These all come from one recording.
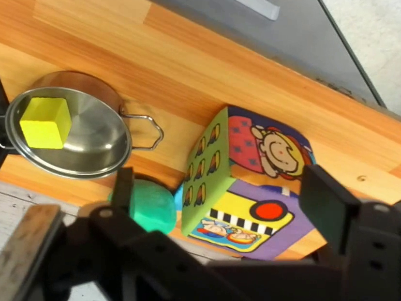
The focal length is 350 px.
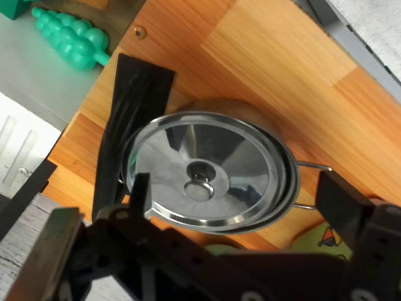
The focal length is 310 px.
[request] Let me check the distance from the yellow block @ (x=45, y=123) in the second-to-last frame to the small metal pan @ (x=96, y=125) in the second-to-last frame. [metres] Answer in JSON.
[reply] {"answer_m": 0.046}
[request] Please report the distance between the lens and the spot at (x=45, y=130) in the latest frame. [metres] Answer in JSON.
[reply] {"answer_m": 0.228}
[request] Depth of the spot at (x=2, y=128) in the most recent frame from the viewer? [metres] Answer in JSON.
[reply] {"answer_m": 0.235}
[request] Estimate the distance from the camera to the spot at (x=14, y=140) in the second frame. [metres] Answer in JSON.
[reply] {"answer_m": 0.241}
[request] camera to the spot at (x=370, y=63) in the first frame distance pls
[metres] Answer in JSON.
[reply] {"answer_m": 0.942}
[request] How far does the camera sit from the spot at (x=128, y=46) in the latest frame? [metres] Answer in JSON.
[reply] {"answer_m": 0.175}
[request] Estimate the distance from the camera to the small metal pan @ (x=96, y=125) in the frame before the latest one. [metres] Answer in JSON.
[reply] {"answer_m": 0.294}
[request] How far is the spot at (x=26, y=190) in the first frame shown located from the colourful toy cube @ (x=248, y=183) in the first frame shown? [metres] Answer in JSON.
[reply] {"answer_m": 0.258}
